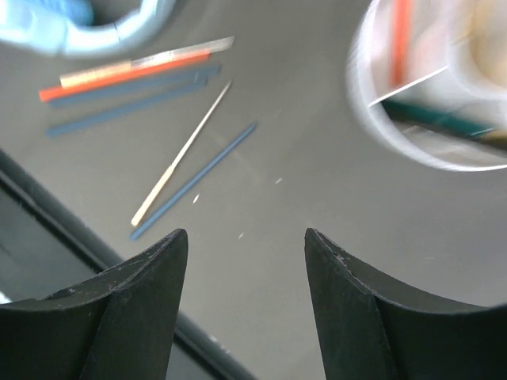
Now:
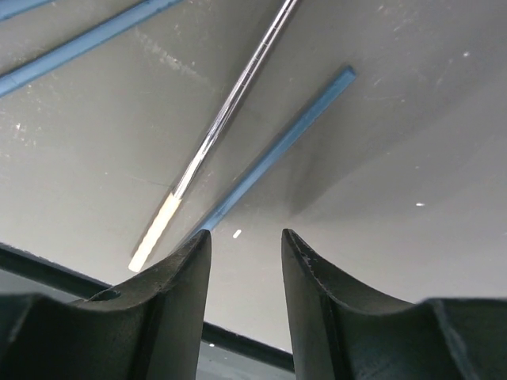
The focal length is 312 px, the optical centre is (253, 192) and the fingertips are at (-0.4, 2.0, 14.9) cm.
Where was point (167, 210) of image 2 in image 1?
[164, 177]
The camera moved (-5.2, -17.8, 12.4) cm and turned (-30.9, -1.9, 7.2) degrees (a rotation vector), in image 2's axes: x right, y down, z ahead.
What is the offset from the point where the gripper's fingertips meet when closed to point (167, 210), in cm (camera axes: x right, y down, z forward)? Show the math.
Same point in image 1: (164, 177)
Lens distortion: small
With the camera's turn undone = (164, 177) rotated by (30.9, 1.9, -7.2) degrees = (147, 0)
Shift in y = 0 − 210 = -210 px
Pixels from centre = 0 − 192 = -192 px
Depth = (focal length × move down − pixels from centre × move ahead) / shift = (312 × (-17.8) − (-192) × 12.4) / (-210) = (-5553.6 − (-2380.8)) / (-210) = -3172.8 / (-210) = 15.1 cm
Right of the camera = (x − centre x) × depth / focal length = (167 − 253) × 15.1 / 312 = -4.2 cm
Down from the camera = (y − centre y) × depth / focal length = (210 − 192) × 15.1 / 312 = 0.9 cm
Offset = (right, down, depth) − fingertips = (-4.2, 0.9, 15.1) − (-0.4, 2.0, 14.9) = (-3.8, -1.1, 0.2) cm
Between the fingers? maybe
